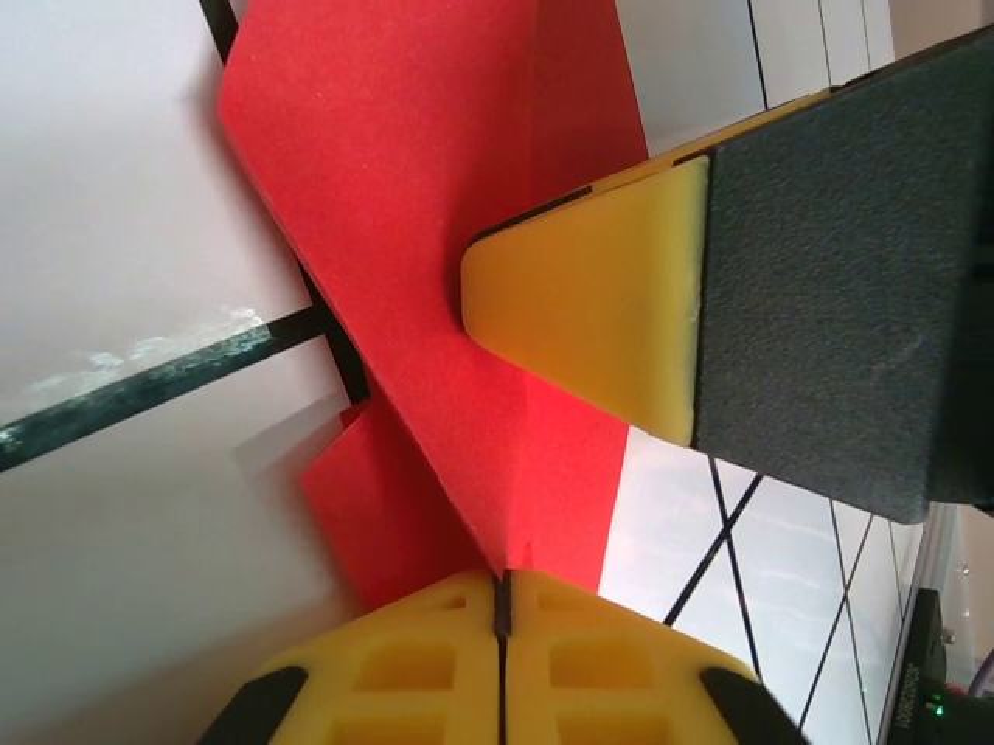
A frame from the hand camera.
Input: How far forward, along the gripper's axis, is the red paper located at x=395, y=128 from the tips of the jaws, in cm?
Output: The red paper located at x=395, y=128: 2.7 cm.
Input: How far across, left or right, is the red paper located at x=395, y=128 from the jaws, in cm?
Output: Just about 1.6 cm left.
